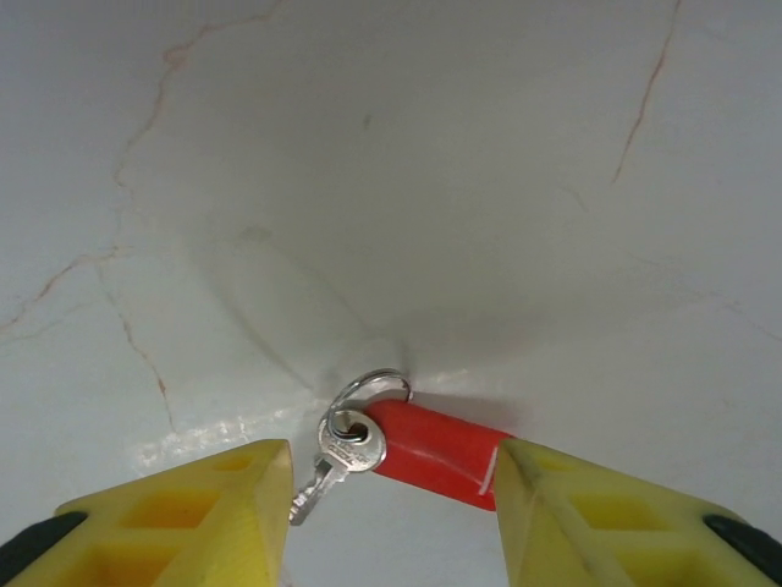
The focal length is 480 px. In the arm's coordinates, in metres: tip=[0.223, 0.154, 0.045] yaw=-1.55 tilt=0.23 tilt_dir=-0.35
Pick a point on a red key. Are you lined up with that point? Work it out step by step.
Red key: pixel (434, 453)
Spot straight below the gripper: (385, 397)
Offset right in the image ≈ 0.012 m
Offset up in the image ≈ -0.013 m
Image right, in the arm's axes = (cos(yaw), sin(yaw)) = (cos(-1.55), sin(-1.55)) = (0.021, -1.000)
Image up, in the arm's axes = (-sin(yaw), cos(yaw)) = (1.000, 0.021)
Move = offset right * image right + offset up * image up = 0.012 * (0.021, -1.000) + (-0.013) * (1.000, 0.021) = (-0.013, -0.012) m
New position = tip + move = (0.223, 0.154) + (-0.013, -0.012) = (0.210, 0.142) m
Length of the move = sqrt((-0.013)^2 + (-0.012)^2) = 0.018 m
Lined up (within 0.02 m)? 0.018 < 0.02, so yes
